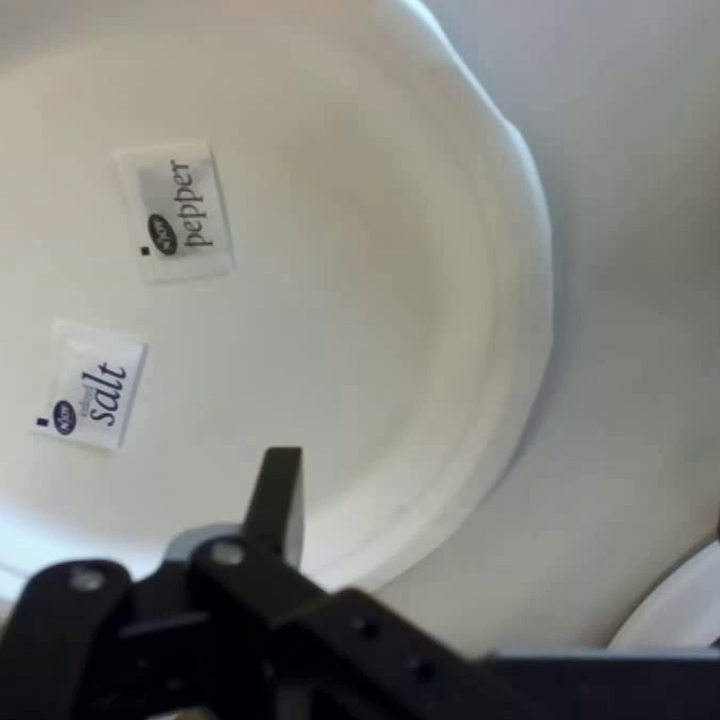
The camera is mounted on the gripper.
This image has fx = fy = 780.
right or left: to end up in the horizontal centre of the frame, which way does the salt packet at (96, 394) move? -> right
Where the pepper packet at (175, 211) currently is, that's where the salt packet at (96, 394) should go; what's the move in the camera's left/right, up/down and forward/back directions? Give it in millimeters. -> 29 right, 52 up, 20 back
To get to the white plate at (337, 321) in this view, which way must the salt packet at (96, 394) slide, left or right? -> right
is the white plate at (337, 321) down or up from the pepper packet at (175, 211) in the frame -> down
